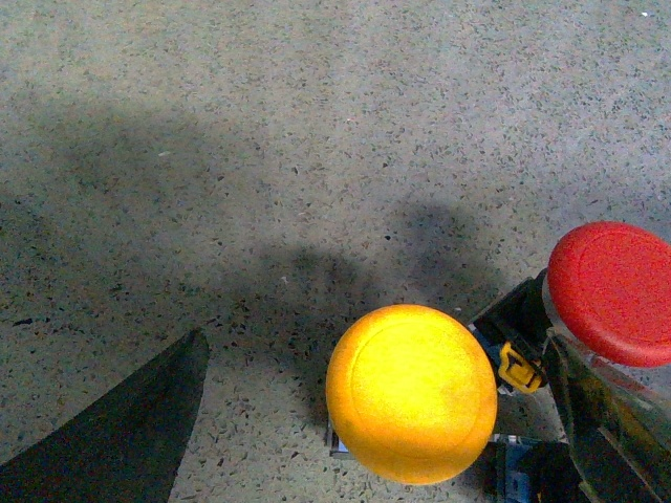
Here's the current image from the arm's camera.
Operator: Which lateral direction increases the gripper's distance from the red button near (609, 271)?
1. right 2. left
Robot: 2
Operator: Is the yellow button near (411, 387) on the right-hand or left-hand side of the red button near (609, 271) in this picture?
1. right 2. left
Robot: 2
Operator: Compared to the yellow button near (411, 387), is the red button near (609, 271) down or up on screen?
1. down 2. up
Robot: 2
